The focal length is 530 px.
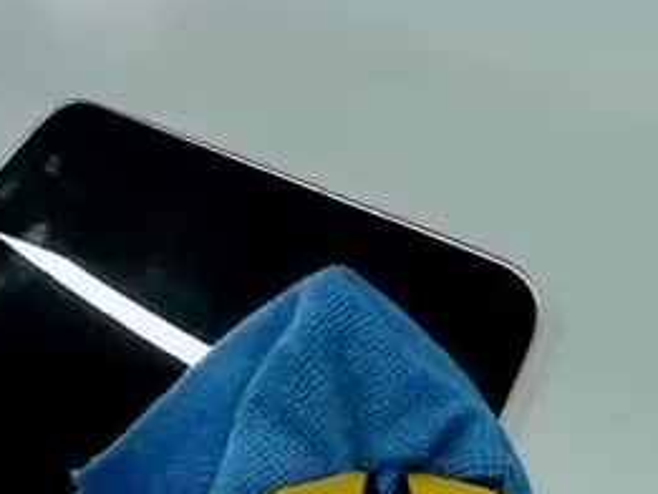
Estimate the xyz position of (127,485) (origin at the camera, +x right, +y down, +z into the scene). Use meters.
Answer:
(-0.056, 0.065, 0.127)

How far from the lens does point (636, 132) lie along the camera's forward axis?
0.193 meters

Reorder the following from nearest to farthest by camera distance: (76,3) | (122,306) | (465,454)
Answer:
(465,454) < (122,306) < (76,3)

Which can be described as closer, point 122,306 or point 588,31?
point 122,306

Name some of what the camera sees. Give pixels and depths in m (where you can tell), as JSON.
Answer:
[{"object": "dark rectangular mirror", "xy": [152, 321]}, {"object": "white table", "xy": [578, 56], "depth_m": 0.221}, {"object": "blue cleaning cloth", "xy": [291, 422], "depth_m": 0.111}]

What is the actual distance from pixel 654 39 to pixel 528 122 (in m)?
0.113

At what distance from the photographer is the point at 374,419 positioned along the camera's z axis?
0.109 m

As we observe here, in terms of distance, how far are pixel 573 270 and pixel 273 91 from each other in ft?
0.462

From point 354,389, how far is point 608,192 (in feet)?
0.422

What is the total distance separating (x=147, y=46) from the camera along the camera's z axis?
0.252 metres

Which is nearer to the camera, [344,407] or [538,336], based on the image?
[344,407]

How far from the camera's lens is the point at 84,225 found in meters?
0.185

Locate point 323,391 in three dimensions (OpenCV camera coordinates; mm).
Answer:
(-1, 31, 112)

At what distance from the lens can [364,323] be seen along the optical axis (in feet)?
0.386

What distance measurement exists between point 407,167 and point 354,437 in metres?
0.110

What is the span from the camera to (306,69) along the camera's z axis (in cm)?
22.7

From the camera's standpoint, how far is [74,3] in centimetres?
29.5

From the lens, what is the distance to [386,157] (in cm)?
19.4
